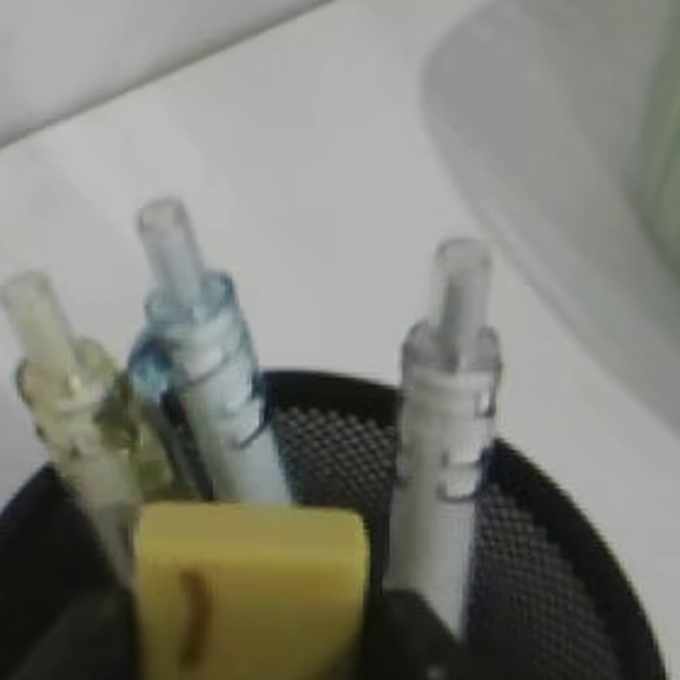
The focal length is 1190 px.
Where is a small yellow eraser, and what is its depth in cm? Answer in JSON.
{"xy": [250, 594], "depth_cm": 10.3}
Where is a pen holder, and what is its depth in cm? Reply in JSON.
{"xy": [550, 601], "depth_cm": 14.4}
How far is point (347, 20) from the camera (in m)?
0.31
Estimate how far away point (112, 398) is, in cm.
13.8
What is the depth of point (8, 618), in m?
0.14
